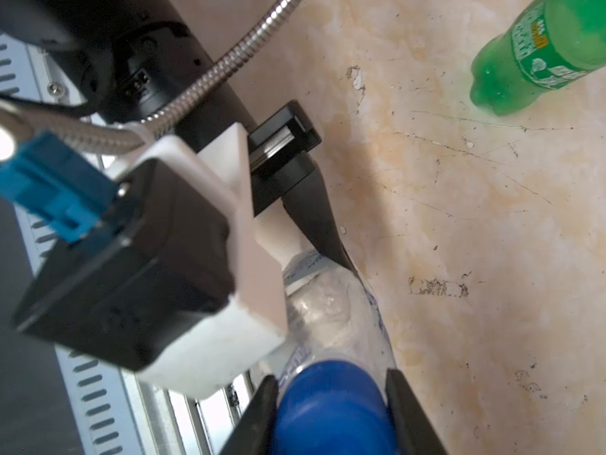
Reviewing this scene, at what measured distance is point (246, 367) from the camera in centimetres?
7.8

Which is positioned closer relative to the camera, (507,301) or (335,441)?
(335,441)

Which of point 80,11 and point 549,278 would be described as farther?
point 549,278

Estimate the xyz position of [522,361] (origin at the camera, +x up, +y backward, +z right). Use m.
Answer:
(-0.119, -0.277, 0.209)

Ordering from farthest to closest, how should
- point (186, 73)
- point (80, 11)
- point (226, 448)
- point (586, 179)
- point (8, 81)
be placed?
point (586, 179) > point (8, 81) > point (186, 73) > point (80, 11) > point (226, 448)

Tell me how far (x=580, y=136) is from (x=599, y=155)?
0.087 feet

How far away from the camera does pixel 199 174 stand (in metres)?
0.080

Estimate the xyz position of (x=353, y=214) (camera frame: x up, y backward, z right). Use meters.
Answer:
(0.011, -0.270, 0.046)

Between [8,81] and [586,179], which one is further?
[586,179]

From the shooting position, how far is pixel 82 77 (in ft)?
0.442

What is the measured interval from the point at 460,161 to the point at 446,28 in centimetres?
11.7

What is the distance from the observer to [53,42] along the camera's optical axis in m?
0.117

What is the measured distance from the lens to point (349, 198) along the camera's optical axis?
0.270m

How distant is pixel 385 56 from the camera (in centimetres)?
27.1

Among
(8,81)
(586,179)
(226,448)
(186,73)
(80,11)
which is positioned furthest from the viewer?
(586,179)

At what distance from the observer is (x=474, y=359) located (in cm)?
27.5

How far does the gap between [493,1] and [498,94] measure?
0.104m

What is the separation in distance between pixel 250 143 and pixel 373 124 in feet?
0.559

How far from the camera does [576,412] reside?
0.279 m

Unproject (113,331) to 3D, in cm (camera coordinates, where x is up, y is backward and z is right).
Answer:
(-1.8, -6.3, -3.5)

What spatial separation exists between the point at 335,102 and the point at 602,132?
273 millimetres

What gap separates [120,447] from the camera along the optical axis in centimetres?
26.5

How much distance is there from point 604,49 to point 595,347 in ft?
0.860
